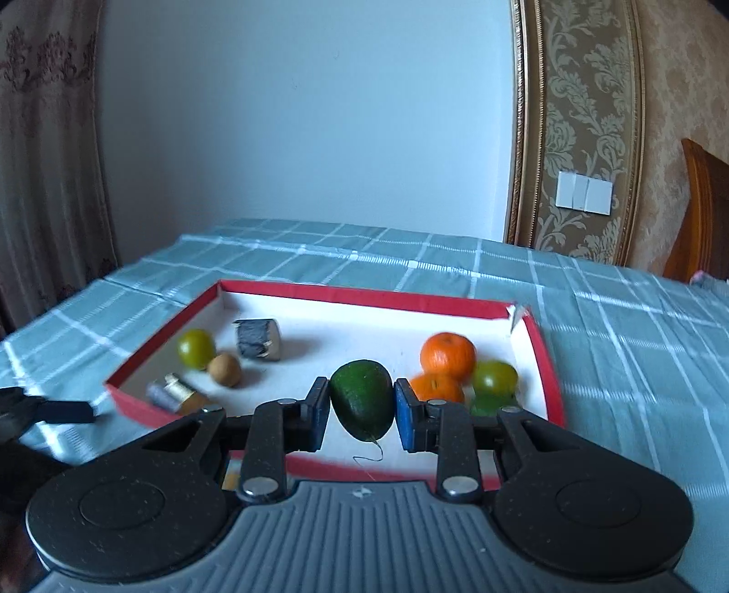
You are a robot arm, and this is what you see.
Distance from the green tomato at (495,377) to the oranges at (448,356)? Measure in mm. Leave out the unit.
38
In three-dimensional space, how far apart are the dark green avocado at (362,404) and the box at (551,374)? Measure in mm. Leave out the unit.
162
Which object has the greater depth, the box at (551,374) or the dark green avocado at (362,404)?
box
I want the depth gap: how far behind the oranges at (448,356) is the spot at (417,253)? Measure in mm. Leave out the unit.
273
